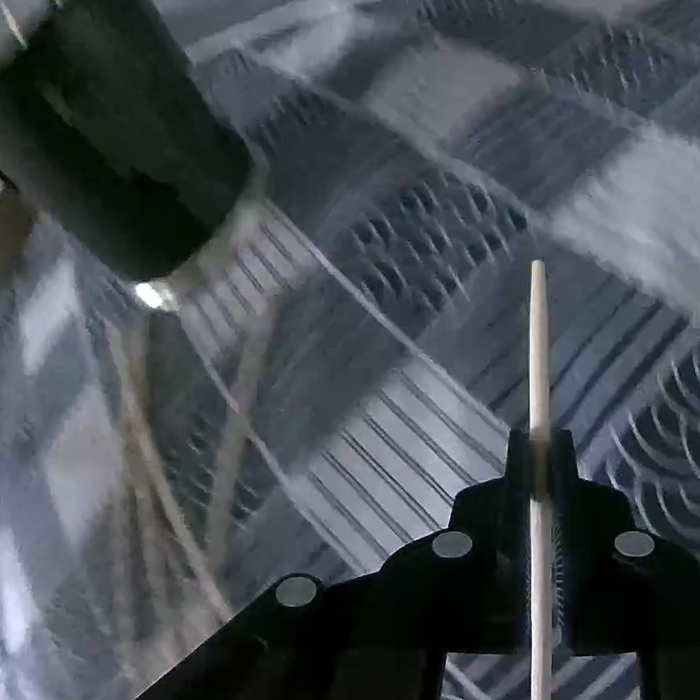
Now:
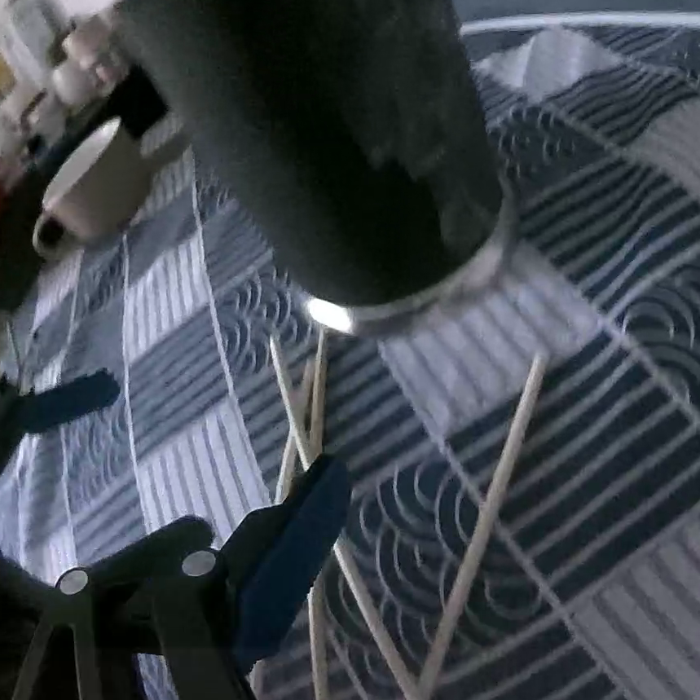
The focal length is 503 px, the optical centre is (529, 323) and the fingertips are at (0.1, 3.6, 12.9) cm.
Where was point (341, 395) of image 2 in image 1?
[158, 357]
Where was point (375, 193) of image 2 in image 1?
[131, 193]
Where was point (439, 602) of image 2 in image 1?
[217, 494]
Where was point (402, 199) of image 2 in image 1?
[152, 192]
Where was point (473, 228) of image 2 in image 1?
[217, 200]
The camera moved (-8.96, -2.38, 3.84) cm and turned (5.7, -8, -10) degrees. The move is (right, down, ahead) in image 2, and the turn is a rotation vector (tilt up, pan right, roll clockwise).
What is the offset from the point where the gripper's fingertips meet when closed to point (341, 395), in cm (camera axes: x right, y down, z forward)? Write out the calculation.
In image 1: (158, 357)
Lens distortion: too large to triangulate
Depth by eye ≈ 19.4 cm
Right of the camera ≈ -7.7 cm
Down from the camera ≈ 3.0 cm
From the fingertips = (right, down, depth) - fingertips = (-7.7, 3.0, 19.4) - (0.1, 3.6, 12.9) = (-7.8, -0.6, 6.5) cm
Would the fingertips close on that exact spot? no
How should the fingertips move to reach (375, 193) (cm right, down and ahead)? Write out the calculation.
In image 1: (131, 193)
Lens distortion: too large to triangulate
Depth by eye ≈ 15.4 cm
Right of the camera ≈ -5.0 cm
Down from the camera ≈ -4.2 cm
From the fingertips = (right, down, depth) - fingertips = (-5.0, -4.2, 15.4) - (0.1, 3.6, 12.9) = (-5.1, -7.8, 2.5) cm
Would the fingertips close on that exact spot? no
